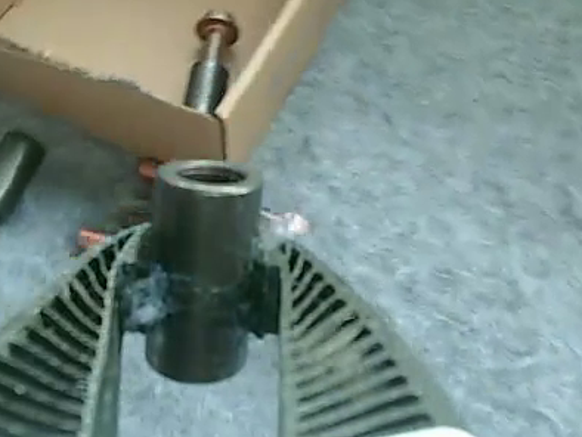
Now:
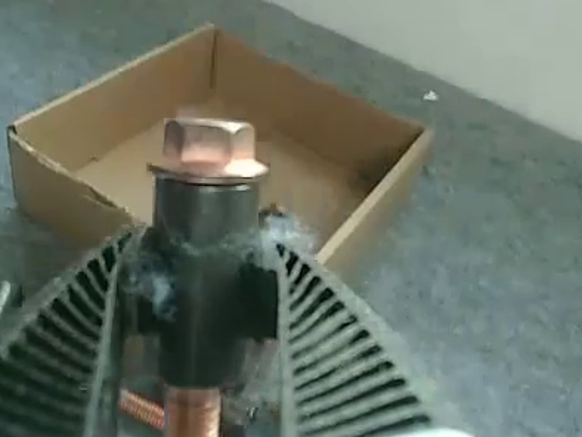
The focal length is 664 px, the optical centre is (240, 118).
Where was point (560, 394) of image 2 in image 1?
[526, 144]
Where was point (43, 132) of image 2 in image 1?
out of view
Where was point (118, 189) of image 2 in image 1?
[50, 31]
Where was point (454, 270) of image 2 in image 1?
[412, 42]
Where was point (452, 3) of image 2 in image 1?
out of view
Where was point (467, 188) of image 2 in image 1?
out of view
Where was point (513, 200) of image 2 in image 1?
out of view
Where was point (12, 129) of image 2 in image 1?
out of view
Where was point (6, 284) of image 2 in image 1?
out of view
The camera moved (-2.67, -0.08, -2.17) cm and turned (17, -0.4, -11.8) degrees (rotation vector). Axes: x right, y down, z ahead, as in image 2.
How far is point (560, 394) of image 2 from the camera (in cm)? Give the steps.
Match in image 1: (526, 144)
Lens distortion: small
With the camera's turn undone = (526, 144) rotated by (-17, 0.4, 11.8) degrees = (519, 414)
Disparity in x = 519 - 560 = -41 px
Pixels from centre = 519 - 240 = 279 px
Depth = (focal length · move right - pixels from centre · move ahead) / disparity = (664 · (-2.67) - 279 · (-2.17)) / (-41) = (-1772.88 - (-605.43)) / (-41) = -1167.45 / (-41) = 28.5 cm
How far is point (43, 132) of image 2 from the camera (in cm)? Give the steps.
Match in image 1: out of view, so can't triangulate
Depth by eye ≈ 32.0 cm
